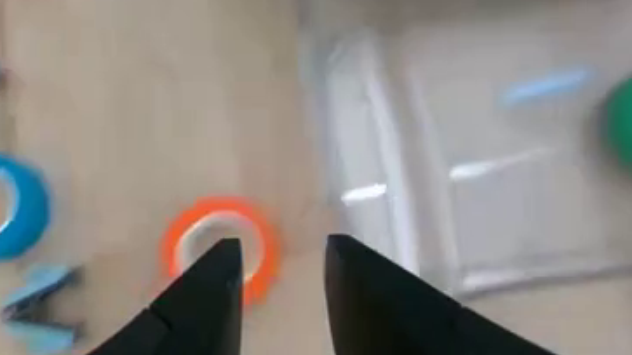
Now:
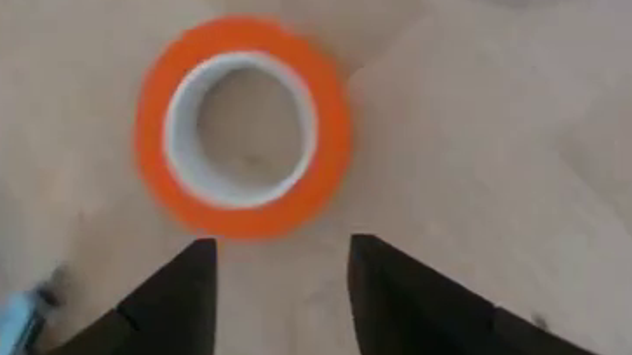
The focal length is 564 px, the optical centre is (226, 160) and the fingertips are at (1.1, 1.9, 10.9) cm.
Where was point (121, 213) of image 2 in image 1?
[134, 256]
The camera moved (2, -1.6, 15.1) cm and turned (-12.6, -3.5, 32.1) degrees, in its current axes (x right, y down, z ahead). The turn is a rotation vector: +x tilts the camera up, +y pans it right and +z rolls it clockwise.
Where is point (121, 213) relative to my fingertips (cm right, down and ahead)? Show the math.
In image 1: (134, 256)
Lens distortion: small
Without the rotation = (134, 256) rotated by (12.6, 3.5, -32.1) degrees = (199, 161)
Shift in x = 199 - 121 = 78 px
Pixels from centre = 199 - 226 = -27 px
Depth = (focal length * move right - pixels from centre * move ahead) / shift = (564 * 2 - (-27) * 15.1) / 78 = (1128 - (-407.7)) / 78 = 1535.7 / 78 = 19.7 cm
Right of the camera = (x - centre x) * depth / focal length = (121 - 226) * 19.7 / 564 = -3.7 cm
Down from the camera = (y - centre y) * depth / focal length = (213 - 160) * 19.7 / 564 = 1.9 cm
Offset = (right, down, depth) - fingertips = (-3.7, 1.9, 19.7) - (1.1, 1.9, 10.9) = (-4.8, 0.0, 8.8) cm
If I closed now, would that point be between the fingertips? no
